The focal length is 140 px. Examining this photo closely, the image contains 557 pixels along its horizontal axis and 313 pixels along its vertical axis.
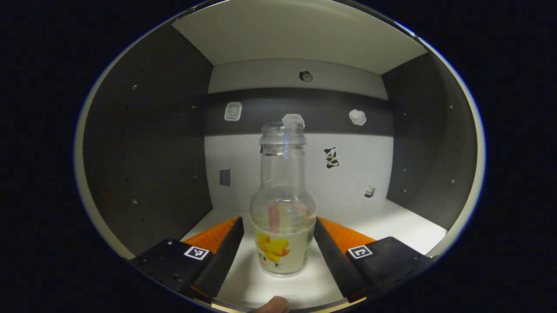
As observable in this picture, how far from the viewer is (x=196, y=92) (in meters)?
0.22

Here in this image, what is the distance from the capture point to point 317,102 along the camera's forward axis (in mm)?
270

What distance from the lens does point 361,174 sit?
0.29m

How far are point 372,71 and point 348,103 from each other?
190mm

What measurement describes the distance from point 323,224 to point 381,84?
438 millimetres

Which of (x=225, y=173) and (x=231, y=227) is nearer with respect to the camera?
(x=231, y=227)

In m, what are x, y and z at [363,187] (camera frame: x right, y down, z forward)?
(0.215, 0.081, 0.295)

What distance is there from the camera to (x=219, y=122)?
271mm

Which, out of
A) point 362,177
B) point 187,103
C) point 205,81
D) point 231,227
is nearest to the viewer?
point 231,227

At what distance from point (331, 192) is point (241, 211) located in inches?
8.39

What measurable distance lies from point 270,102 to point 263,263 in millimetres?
308

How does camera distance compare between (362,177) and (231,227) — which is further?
(362,177)

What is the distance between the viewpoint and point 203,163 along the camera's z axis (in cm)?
27.6

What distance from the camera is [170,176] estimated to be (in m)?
0.17

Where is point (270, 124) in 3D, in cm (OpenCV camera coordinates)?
(-1.5, -7.7, 27.3)

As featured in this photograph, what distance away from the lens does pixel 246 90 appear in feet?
0.87

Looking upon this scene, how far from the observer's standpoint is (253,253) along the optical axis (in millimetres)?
164

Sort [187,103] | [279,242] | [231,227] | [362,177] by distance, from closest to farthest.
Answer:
[279,242], [231,227], [187,103], [362,177]

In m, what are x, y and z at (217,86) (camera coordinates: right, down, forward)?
(-0.141, -0.191, 0.264)

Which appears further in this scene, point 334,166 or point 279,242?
point 334,166

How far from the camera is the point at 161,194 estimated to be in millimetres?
141

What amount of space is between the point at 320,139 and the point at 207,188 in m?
0.28

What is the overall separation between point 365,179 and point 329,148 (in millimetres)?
137
